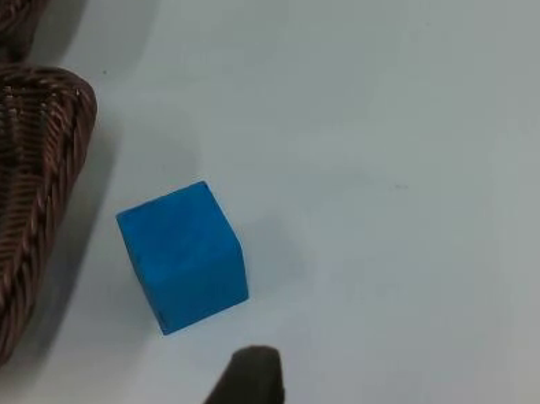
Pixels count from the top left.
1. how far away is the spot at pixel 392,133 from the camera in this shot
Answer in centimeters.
51.9
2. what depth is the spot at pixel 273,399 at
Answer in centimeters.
10.0
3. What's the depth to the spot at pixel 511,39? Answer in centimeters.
56.7
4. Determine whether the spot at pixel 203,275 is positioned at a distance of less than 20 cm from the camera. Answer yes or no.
No
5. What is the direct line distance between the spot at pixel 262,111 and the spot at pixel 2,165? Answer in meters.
0.160
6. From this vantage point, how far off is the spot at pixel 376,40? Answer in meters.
0.573
